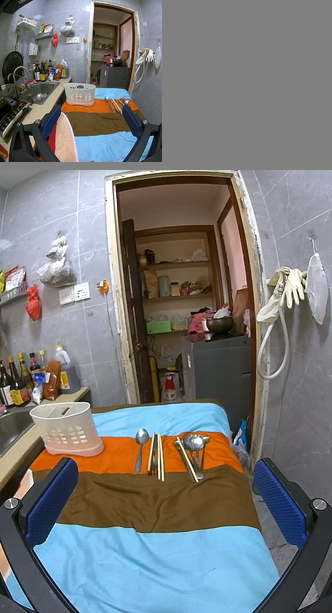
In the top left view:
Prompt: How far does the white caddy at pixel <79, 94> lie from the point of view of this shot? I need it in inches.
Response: 17 in.

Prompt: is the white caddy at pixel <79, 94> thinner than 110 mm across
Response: No.

